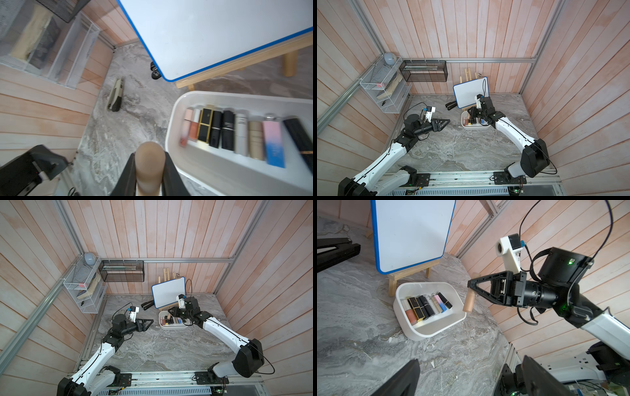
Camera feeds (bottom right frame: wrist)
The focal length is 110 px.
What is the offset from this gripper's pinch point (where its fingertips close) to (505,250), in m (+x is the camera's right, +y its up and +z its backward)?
(0.072, 0.147, -0.131)

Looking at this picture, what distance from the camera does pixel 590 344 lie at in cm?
57.7

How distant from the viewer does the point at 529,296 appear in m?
0.23

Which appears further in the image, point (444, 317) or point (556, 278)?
point (444, 317)

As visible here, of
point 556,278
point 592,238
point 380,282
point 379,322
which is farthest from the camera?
point 592,238

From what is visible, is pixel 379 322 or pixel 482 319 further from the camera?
pixel 482 319

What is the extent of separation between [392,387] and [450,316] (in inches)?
15.49

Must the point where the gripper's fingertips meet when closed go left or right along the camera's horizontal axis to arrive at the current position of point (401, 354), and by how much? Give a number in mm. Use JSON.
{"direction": "left", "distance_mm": 173}

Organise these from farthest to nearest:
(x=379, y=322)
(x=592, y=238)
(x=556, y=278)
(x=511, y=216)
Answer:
(x=511, y=216), (x=592, y=238), (x=379, y=322), (x=556, y=278)

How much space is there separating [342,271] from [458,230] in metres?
0.57

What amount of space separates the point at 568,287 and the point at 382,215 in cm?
37.5

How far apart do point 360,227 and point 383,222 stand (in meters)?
0.29

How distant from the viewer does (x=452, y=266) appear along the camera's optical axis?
0.69m

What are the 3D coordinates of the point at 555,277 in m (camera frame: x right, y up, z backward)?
(0.166, 0.043, -0.215)

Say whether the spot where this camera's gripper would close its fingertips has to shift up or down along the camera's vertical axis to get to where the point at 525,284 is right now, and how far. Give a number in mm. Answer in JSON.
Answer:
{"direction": "up", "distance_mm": 77}

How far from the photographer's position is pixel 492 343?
592mm

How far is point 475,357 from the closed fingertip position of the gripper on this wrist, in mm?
391

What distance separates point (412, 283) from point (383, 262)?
0.09 metres

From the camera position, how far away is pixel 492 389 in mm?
430

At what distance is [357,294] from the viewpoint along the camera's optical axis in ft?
0.89

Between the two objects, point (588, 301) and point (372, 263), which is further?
point (372, 263)

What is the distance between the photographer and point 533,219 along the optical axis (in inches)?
24.54

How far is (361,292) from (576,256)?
473mm

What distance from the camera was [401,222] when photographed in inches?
9.40

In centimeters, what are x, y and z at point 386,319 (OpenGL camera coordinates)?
(-22.2, -4.7, -28.9)

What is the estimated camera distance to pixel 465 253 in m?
0.84

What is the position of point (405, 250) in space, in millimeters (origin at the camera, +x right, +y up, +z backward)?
(-168, 121, -285)
